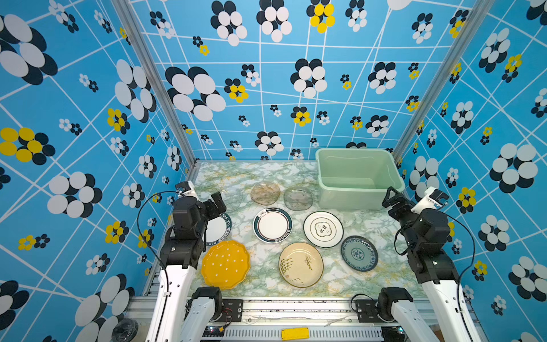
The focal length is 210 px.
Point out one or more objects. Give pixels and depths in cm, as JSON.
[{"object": "blue patterned plate", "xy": [358, 252], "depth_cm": 88.4}, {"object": "beige bamboo pattern plate", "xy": [301, 264], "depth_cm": 85.5}]
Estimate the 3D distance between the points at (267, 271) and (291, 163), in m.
0.612
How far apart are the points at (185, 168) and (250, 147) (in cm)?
39.7
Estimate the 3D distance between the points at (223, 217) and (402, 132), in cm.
101.8
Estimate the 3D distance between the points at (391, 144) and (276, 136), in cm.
64.5
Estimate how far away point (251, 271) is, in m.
0.843
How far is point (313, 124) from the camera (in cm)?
109.5
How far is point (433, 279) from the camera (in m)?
0.473
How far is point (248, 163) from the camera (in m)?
1.224
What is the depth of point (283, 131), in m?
1.124
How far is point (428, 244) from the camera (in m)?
0.512
